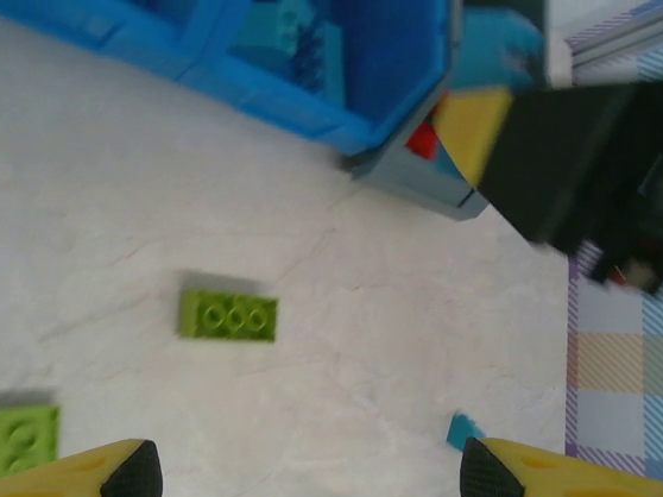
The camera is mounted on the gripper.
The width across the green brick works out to 1.2 inches.
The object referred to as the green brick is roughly 2.6 inches long.
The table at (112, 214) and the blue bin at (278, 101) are 4.9 inches apart.
